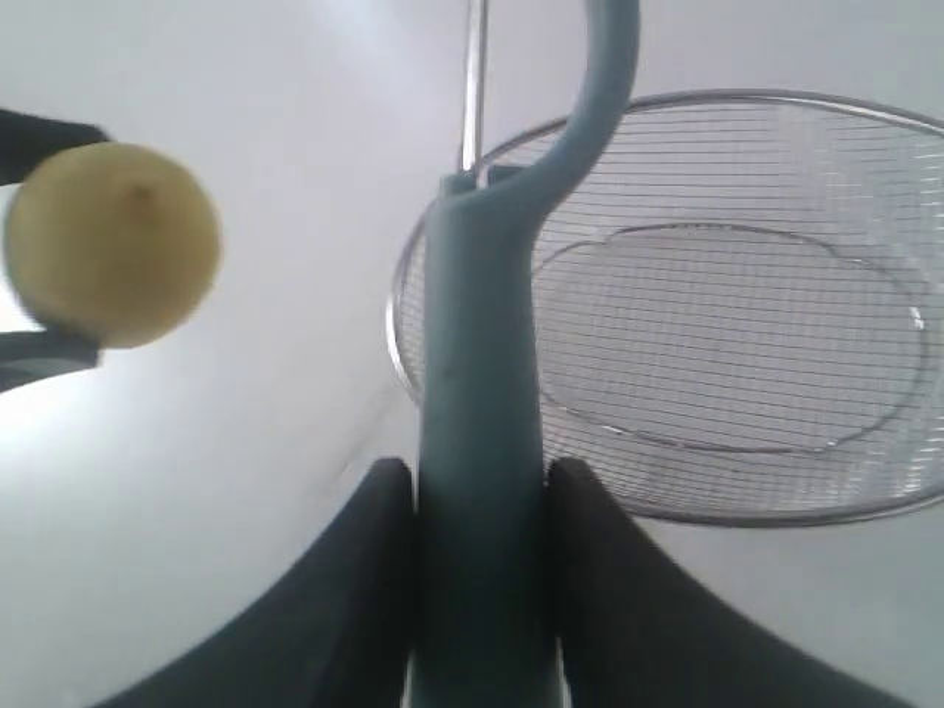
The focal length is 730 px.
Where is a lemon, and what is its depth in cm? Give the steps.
Position in the image: (111, 244)
Edges: (74, 330), (151, 150)
Size in the image = √((151 − 74)² + (330 − 150)²) = 196 px
Actual size ≈ 5.6 cm
Depth = focal length × actual size ÷ size in the image = 730 × 5.6 ÷ 196 = 20.9 cm
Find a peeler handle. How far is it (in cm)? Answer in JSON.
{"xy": [480, 443], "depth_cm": 10.4}
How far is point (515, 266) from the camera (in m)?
0.12
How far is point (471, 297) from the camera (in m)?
0.11
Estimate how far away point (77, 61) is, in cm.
78.4
